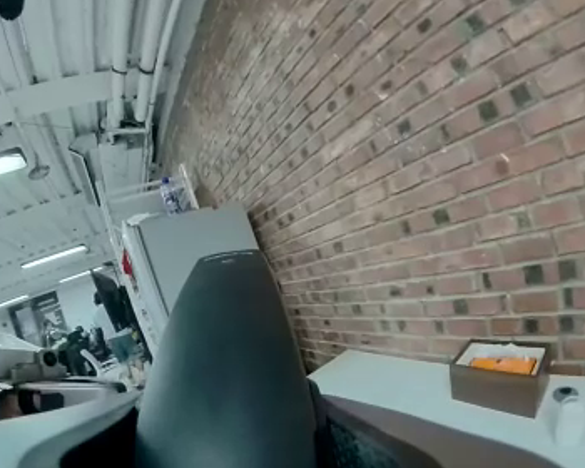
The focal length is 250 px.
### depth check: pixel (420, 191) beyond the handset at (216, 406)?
yes

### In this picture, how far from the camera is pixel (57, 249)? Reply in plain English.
Maybe 10.0 ft.

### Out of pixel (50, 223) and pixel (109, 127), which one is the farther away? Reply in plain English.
Pixel (50, 223) is further away.

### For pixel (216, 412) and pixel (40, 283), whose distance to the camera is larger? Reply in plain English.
pixel (40, 283)

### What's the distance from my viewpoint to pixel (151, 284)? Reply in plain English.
It's 2.8 ft away.

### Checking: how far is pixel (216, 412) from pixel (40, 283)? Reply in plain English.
It comes to 16.0 ft.

